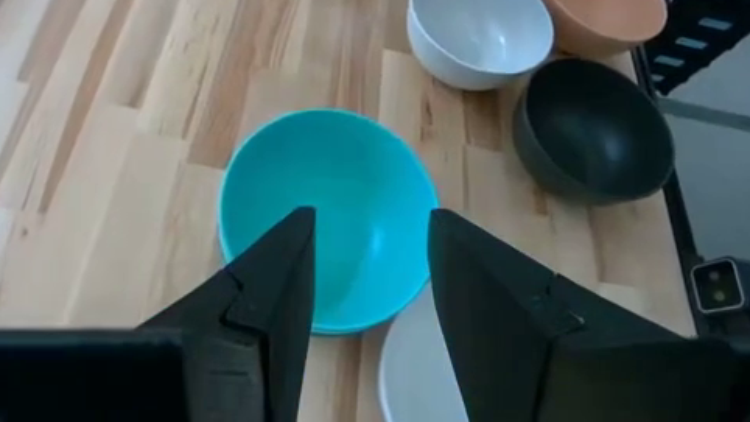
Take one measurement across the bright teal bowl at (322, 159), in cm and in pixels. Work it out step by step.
Actual span ≈ 15.1 cm
Opposite edges: (243, 143), (421, 287)
Apparent span = √((421 − 243)² + (287 − 143)²) = 229 px
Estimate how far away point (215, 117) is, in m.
0.475
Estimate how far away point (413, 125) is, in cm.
51.4
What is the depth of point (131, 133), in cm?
45.1
